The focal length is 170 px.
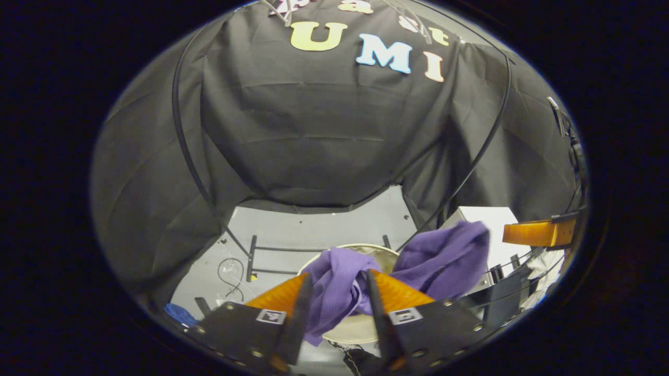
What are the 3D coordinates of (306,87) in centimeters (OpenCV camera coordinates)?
(-15.1, -62.6, 74.3)

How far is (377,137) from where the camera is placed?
1.011 m

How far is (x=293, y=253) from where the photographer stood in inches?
34.86

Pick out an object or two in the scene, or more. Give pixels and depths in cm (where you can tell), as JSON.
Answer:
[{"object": "purple garment", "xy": [334, 285], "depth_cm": 11.5}, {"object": "round cream laundry hamper", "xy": [360, 328]}]

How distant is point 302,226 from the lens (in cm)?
104.1

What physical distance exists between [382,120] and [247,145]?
855 millimetres

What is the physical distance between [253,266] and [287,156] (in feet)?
2.562

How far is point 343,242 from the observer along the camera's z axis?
3.253 ft

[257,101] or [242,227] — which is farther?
[242,227]

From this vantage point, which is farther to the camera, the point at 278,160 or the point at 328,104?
the point at 278,160

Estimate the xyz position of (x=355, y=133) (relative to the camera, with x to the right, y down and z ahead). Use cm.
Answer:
(12.8, -38.0, 96.9)

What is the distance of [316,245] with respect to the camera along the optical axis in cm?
94.4

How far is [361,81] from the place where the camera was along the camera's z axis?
2.510 feet

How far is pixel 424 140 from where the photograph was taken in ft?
3.722

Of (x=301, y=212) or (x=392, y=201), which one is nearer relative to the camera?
(x=301, y=212)

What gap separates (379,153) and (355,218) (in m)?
0.550

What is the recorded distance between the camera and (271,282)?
29.35 inches

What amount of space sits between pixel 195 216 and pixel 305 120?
2.953 feet
